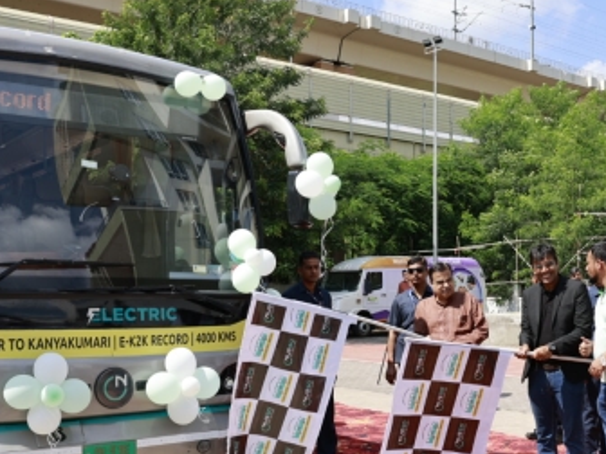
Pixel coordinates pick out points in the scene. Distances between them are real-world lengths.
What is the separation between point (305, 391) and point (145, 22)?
1687cm

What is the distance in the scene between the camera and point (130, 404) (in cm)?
541

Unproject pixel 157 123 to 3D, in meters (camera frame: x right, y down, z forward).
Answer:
(-1.00, -0.71, 6.05)

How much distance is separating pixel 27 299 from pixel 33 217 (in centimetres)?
53

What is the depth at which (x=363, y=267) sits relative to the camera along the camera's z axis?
26.0 meters

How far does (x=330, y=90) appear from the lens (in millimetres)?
39017

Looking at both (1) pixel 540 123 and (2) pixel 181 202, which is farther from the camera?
(1) pixel 540 123

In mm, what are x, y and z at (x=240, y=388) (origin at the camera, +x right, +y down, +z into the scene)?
(-421, 1096, 5779)

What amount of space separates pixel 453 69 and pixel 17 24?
94.2 ft

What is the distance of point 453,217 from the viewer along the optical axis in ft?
119

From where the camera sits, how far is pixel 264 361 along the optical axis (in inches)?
232

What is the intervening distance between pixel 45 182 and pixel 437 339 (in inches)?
118

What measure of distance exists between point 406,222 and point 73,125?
28.6 meters

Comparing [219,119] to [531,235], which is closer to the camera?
[219,119]

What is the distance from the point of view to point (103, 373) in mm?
5310

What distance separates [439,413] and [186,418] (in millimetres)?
1777

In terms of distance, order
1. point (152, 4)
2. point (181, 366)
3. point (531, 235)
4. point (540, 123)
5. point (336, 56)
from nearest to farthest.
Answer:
1. point (181, 366)
2. point (152, 4)
3. point (531, 235)
4. point (540, 123)
5. point (336, 56)

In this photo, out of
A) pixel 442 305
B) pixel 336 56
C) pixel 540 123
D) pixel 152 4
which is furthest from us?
pixel 336 56

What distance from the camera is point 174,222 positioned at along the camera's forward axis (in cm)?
589

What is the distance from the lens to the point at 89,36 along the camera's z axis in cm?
2854

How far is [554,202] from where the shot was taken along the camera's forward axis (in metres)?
24.8

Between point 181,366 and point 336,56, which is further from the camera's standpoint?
point 336,56

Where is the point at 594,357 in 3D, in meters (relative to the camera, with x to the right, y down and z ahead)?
(1.95, 0.88, 5.60)
